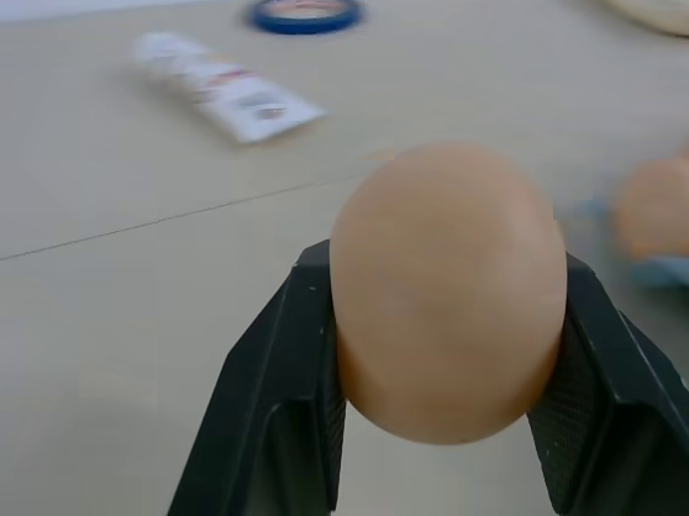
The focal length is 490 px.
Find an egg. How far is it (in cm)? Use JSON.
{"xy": [446, 288], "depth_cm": 6.2}
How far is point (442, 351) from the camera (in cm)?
6.2
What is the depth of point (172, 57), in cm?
34.7
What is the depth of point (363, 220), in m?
0.069
